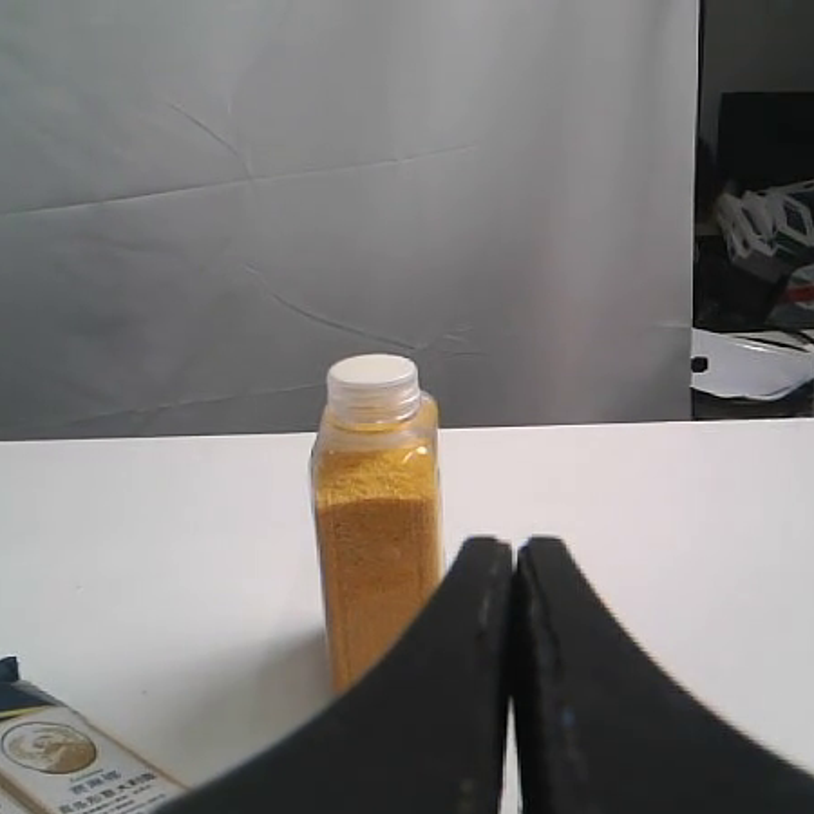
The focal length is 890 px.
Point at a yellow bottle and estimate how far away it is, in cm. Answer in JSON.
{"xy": [375, 518], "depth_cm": 37.4}
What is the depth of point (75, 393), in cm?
104.8
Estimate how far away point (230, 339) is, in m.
1.020
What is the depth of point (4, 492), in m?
0.634
